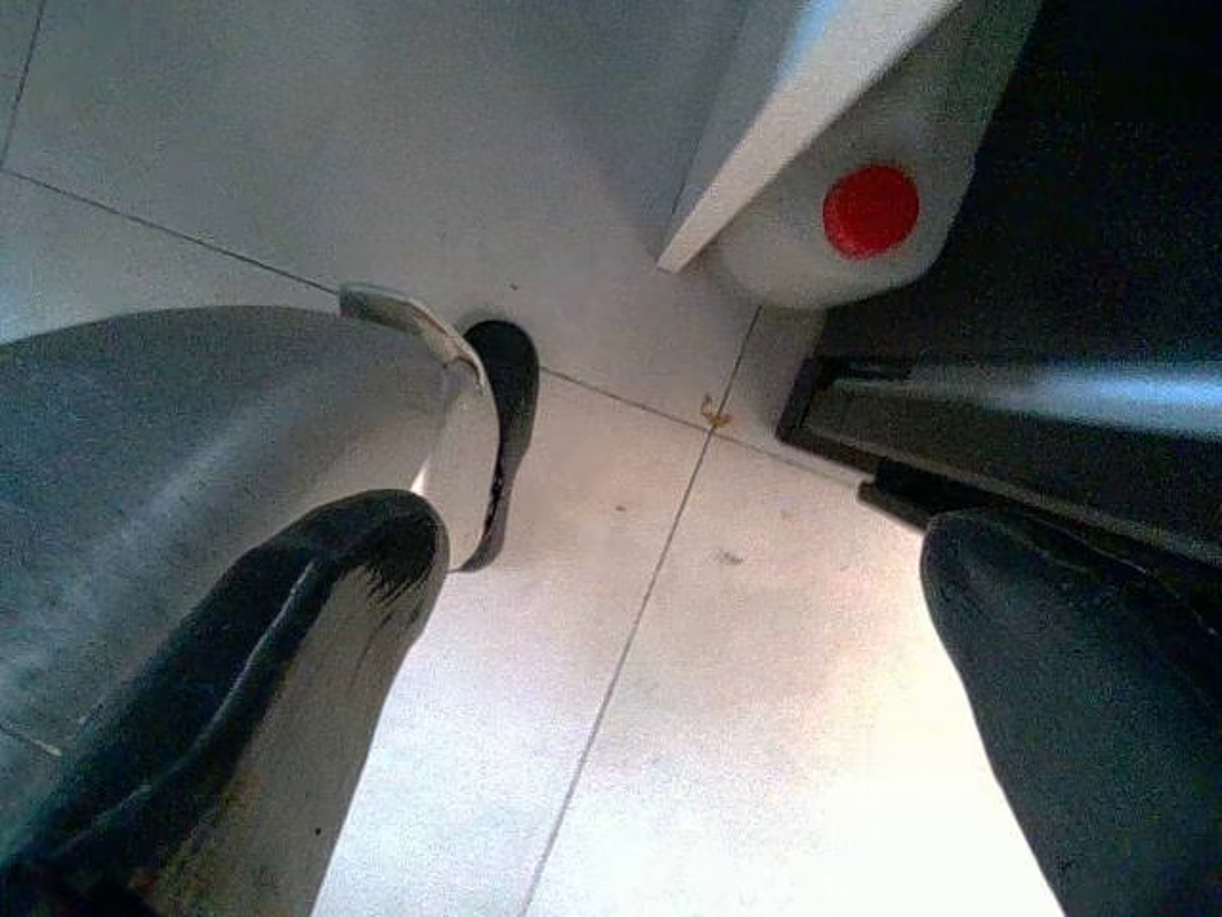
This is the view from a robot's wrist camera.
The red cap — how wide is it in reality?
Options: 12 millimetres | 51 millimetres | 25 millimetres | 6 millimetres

51 millimetres

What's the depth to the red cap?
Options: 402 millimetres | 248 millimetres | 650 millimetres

402 millimetres

